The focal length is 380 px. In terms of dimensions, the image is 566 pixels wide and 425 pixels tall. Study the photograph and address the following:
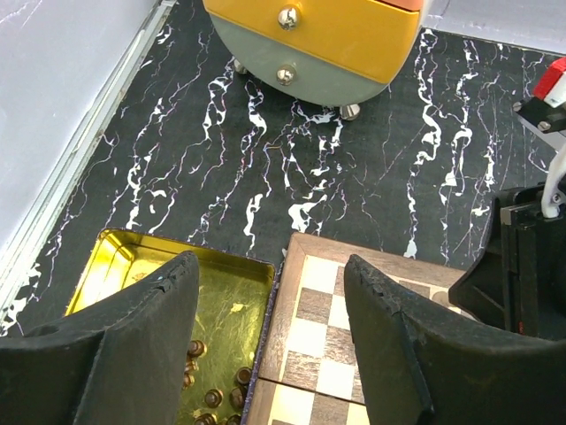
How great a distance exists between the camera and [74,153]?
458 mm

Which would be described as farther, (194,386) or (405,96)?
(405,96)

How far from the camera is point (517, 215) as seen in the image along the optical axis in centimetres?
21.0

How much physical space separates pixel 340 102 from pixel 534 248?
0.948 feet

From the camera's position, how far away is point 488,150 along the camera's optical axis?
47.9 centimetres

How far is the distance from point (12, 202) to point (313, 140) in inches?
13.85

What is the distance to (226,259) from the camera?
0.37 m

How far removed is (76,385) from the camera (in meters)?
0.06

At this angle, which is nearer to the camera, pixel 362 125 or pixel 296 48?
pixel 296 48

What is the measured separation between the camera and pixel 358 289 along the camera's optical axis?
0.12 metres

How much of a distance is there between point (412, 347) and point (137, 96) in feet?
1.63

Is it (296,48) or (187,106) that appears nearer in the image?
(296,48)

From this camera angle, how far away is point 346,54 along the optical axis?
14.95 inches

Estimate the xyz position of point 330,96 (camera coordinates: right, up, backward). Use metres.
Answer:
(0.054, 0.133, -0.444)

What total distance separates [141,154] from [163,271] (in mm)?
369

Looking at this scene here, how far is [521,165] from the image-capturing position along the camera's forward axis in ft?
1.55

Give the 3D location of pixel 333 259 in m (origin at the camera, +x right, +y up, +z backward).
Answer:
(0.050, -0.047, -0.382)

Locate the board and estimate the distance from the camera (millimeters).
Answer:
(324, 310), 360 millimeters

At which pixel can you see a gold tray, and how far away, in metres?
(116, 257), 0.381 metres
